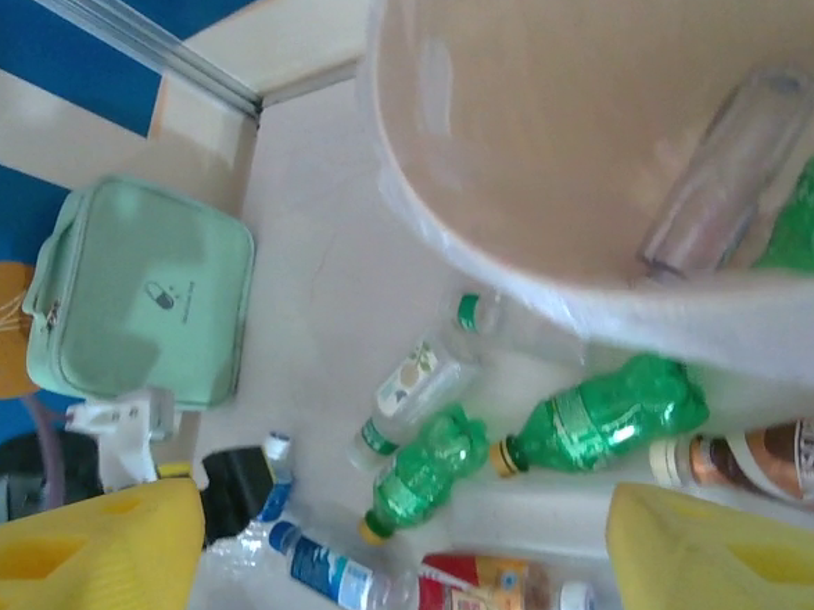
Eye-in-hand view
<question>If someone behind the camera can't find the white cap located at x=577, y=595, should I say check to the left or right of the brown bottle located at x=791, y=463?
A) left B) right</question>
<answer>A</answer>
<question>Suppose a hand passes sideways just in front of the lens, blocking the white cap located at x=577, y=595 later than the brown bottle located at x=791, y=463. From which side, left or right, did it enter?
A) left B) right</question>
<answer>B</answer>
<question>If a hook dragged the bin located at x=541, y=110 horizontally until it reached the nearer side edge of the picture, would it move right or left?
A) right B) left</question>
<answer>A</answer>
